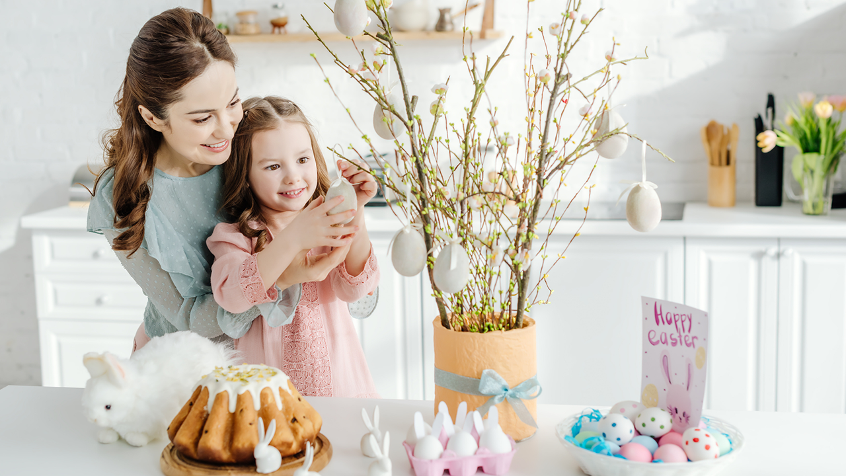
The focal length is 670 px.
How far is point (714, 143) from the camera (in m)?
2.53
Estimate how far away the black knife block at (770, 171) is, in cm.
246.3
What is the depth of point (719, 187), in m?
2.50
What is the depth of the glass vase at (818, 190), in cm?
226.4
